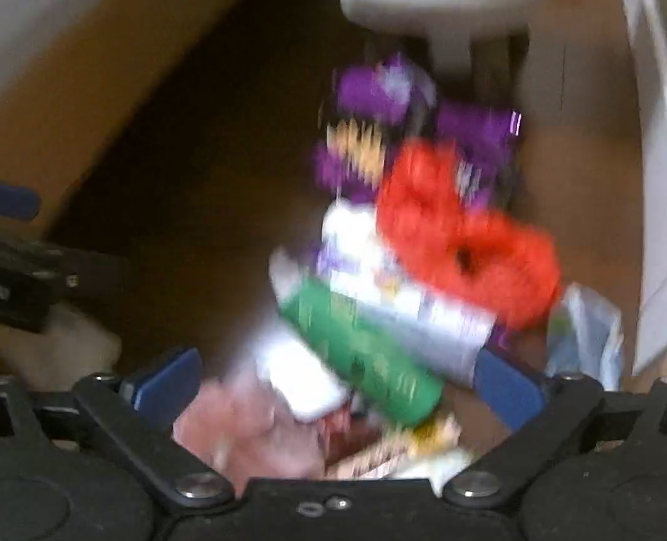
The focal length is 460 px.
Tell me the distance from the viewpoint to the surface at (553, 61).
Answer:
approximately 55.8 centimetres
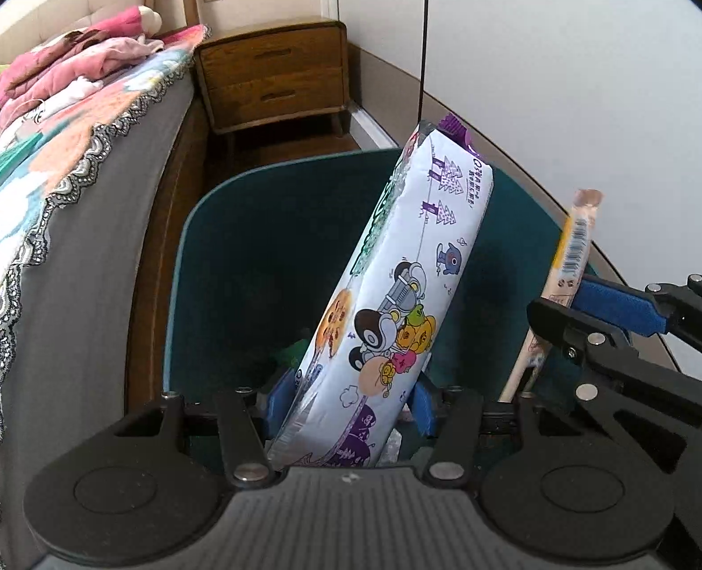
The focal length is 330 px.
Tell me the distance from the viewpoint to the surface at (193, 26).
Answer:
approximately 79.5 centimetres
